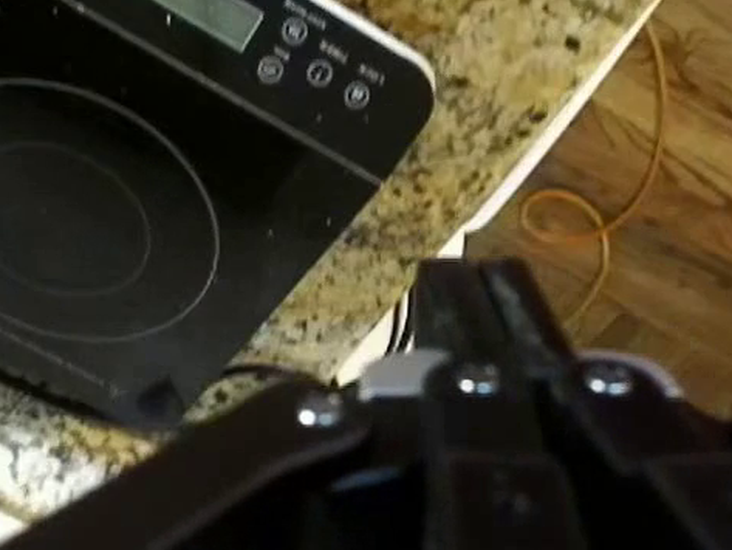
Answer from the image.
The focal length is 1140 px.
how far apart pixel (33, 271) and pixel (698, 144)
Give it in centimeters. Roughly 131.9 centimeters in a straight line.
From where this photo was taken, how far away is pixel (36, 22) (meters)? Estimated at 0.609 meters.
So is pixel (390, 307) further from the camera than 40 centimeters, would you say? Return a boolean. True
